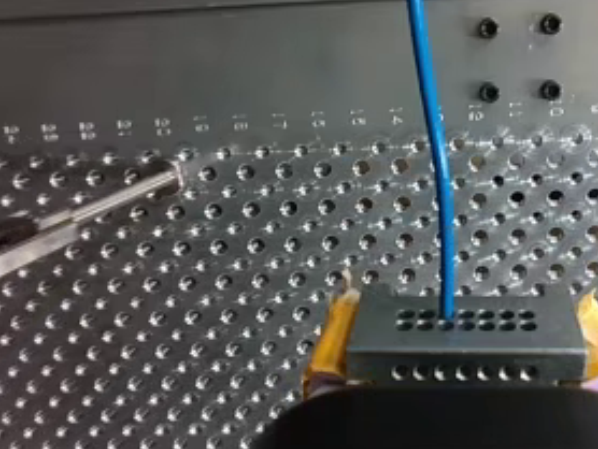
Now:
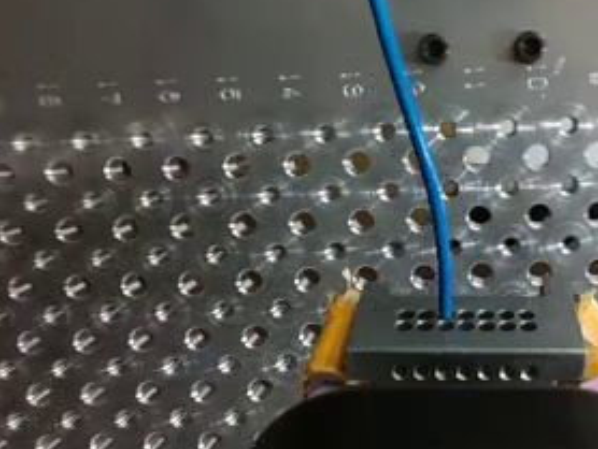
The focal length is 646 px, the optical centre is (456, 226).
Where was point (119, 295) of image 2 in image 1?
[282, 251]
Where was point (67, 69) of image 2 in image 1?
[249, 105]
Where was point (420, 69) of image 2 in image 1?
[480, 104]
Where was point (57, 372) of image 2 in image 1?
[239, 301]
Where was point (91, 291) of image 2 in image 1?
[263, 248]
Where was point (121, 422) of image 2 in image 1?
[281, 333]
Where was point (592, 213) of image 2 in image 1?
[592, 195]
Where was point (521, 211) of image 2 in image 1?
[545, 195]
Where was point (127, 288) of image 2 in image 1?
[287, 246]
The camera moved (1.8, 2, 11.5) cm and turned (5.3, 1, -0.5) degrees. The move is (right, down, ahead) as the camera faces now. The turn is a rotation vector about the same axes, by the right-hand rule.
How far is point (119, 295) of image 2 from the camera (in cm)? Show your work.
Match in image 1: (282, 251)
Lens distortion: small
Corrected for the turn = (282, 251) rotated by (-5.3, -1, 0.5) degrees = (268, 310)
Parallax in x = 268 − 119 = 149 px
Pixels from centre = 268 − 456 = -188 px
Depth = (focal length × move right − pixels from centre × move ahead) / parallax = (646 × 1.8 − (-188) × 11.5) / 149 = (1162.8 − (-2162)) / 149 = 3324.8 / 149 = 22.3 cm
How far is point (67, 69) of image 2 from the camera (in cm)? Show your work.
Match in image 1: (249, 105)
Lens distortion: small
Corrected for the turn = (249, 105) rotated by (-5.3, -1, 0.5) degrees = (240, 164)
Parallax in x = 240 − 67 = 173 px
Pixels from centre = 240 − 456 = -216 px
Depth = (focal length × move right − pixels from centre × move ahead) / parallax = (646 × 1.8 − (-216) × 11.5) / 173 = (1162.8 − (-2484)) / 173 = 3646.8 / 173 = 21.1 cm
